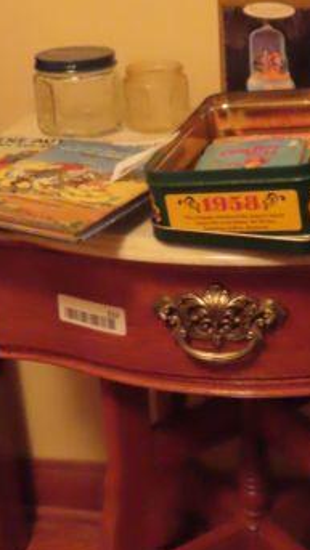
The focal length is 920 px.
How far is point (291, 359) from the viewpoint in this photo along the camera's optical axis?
807 millimetres

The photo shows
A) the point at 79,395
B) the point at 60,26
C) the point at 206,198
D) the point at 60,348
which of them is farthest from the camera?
the point at 79,395

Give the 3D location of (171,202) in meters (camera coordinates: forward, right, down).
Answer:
(0.75, 0.01, -0.06)

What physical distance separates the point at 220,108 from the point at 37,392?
70 centimetres

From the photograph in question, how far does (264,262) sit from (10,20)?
655 millimetres

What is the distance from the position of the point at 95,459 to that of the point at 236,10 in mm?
826

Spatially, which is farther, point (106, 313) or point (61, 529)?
point (61, 529)

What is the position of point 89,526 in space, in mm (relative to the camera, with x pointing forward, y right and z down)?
(1514, -105, 408)

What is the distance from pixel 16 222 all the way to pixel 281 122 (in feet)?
0.99

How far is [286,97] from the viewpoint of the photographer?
90 centimetres

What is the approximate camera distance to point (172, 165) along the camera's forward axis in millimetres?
793

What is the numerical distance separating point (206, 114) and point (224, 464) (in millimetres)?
704

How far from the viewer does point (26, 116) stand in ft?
3.71

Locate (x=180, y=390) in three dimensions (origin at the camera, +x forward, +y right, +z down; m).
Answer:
(0.84, 0.02, 0.10)

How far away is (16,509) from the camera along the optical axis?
1452 millimetres

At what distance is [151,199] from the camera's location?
0.76m

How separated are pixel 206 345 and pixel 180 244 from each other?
10 cm

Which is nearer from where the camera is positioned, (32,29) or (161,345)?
(161,345)

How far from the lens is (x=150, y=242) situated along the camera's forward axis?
30.5 inches

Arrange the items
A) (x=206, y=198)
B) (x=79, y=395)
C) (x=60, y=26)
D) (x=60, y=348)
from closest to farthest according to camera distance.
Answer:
1. (x=206, y=198)
2. (x=60, y=348)
3. (x=60, y=26)
4. (x=79, y=395)

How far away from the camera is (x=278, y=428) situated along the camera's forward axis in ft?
3.74

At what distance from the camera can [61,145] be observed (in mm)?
934

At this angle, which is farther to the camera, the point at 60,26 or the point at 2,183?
the point at 60,26
